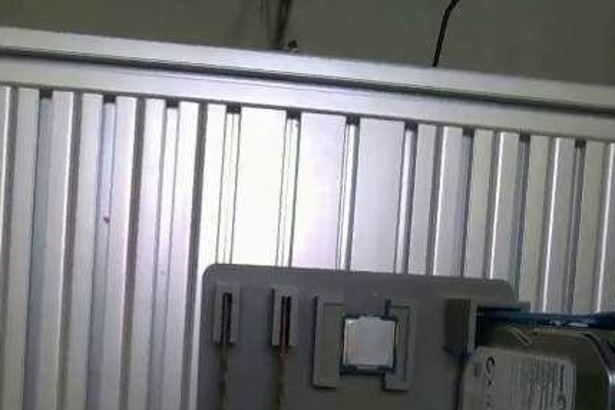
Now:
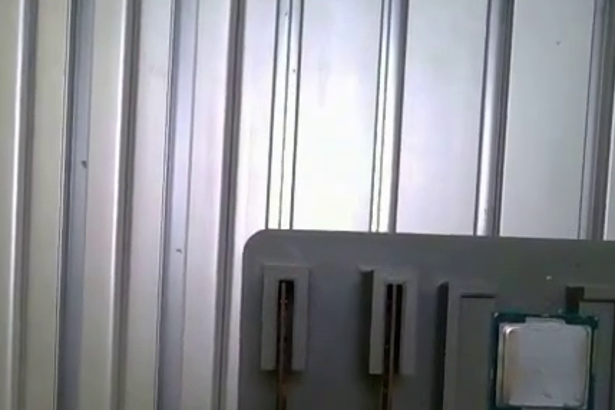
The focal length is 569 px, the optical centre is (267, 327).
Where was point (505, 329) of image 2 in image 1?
[348, 322]
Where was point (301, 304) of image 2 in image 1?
[236, 307]
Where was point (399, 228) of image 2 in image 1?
[293, 264]
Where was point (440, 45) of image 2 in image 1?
[317, 159]
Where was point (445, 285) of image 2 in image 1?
[316, 297]
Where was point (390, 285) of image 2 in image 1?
[284, 297]
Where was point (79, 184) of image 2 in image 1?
[104, 232]
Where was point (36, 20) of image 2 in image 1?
[78, 133]
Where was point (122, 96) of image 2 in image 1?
[131, 181]
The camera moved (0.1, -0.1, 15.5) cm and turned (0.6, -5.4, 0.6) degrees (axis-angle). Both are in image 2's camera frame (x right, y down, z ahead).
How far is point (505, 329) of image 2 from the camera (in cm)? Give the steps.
Same point in image 1: (348, 322)
Lens distortion: small
Without the rotation = (348, 322) rotated by (-0.6, 5.4, -0.6) degrees = (404, 327)
Parallax in x = 404 - 505 = -101 px
Pixels from centre = 404 - 267 = 137 px
Depth = (focal length × move right - pixels from centre × move ahead) / parallax = (569 × 0.1 - 137 × 15.5) / (-101) = (56.9 - 2123.5) / (-101) = -2066.6 / (-101) = 20.5 cm
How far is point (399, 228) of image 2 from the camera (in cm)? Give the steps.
Same point in image 1: (293, 264)
Lens distortion: small
Without the rotation = (293, 264) rotated by (-0.6, 5.4, -0.6) degrees = (346, 269)
Parallax in x = 346 - 399 = -53 px
Pixels from centre = 346 - 267 = 79 px
Depth = (focal length × move right - pixels from centre × move ahead) / parallax = (569 × 0.1 - 79 × 15.5) / (-53) = (56.9 - 1224.5) / (-53) = -1167.6 / (-53) = 22.0 cm
